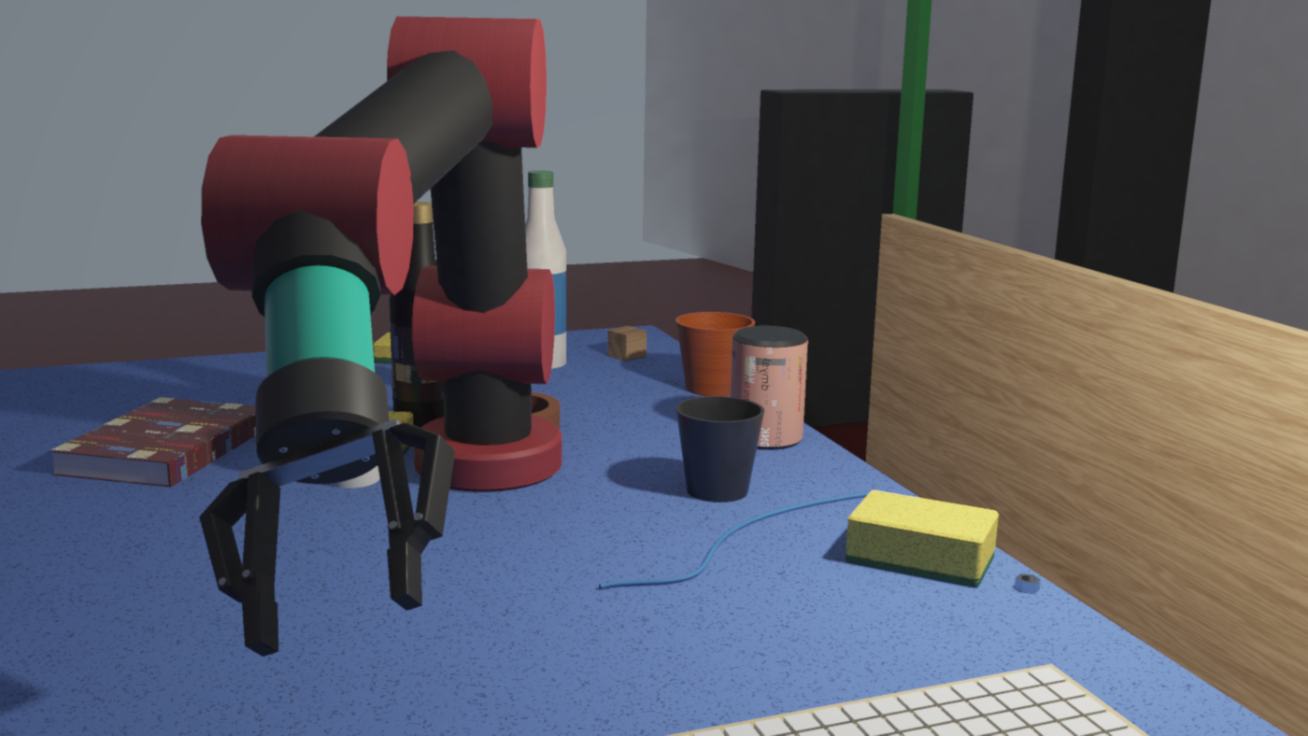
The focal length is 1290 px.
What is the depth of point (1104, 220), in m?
2.47
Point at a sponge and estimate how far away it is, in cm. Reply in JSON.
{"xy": [922, 538], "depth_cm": 97.6}
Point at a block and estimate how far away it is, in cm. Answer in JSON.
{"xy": [627, 343], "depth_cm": 157.4}
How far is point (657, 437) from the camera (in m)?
1.30
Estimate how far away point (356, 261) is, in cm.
80.9
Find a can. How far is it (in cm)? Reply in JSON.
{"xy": [772, 380], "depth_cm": 124.5}
